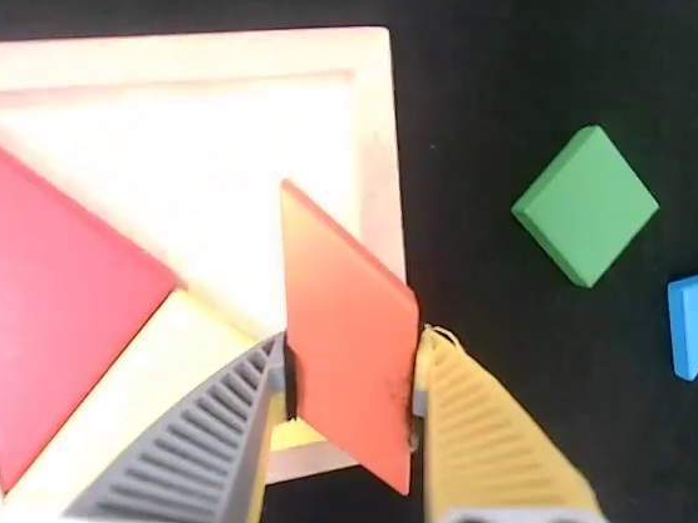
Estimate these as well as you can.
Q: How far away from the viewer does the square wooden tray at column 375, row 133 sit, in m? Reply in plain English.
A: Its depth is about 0.159 m.
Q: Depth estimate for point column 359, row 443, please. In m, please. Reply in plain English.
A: I'd estimate 0.137 m.
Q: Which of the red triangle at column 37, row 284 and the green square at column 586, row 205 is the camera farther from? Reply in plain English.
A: The green square is further away.
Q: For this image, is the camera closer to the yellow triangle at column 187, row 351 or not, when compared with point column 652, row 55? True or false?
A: true
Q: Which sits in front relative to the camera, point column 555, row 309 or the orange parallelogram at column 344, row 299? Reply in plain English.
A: The orange parallelogram at column 344, row 299, it seems.
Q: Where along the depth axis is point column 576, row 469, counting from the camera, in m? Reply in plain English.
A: Around 0.201 m.
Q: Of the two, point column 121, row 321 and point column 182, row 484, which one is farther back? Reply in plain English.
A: That would be point column 121, row 321.
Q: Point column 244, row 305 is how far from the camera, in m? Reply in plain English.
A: About 0.159 m.
